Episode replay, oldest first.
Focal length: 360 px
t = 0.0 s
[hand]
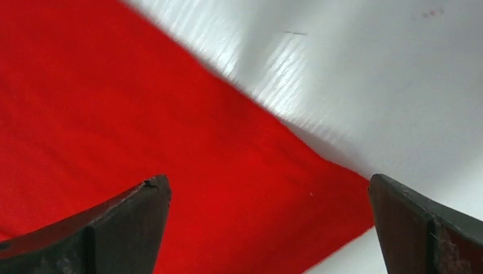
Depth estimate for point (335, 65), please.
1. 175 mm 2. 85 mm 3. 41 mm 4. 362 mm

1.

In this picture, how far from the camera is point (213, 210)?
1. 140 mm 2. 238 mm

2.

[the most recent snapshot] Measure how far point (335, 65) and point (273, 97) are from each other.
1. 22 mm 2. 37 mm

2.

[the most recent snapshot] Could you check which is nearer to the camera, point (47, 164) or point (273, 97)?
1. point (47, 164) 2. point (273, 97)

2.

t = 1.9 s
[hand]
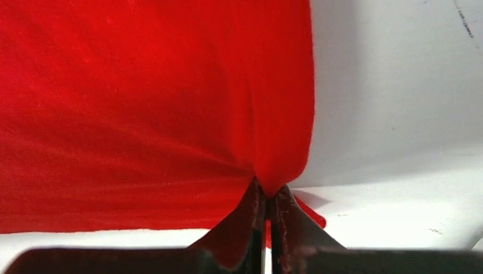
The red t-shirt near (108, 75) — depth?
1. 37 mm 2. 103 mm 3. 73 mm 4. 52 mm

2.

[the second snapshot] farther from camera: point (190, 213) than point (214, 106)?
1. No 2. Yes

2.

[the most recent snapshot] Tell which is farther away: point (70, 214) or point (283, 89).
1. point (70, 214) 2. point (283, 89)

1.

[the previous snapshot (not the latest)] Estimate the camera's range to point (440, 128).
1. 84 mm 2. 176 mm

2.

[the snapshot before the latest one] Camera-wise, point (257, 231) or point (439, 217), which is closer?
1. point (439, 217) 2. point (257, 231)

1.

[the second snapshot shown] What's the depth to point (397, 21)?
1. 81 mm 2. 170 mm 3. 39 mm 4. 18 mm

1.

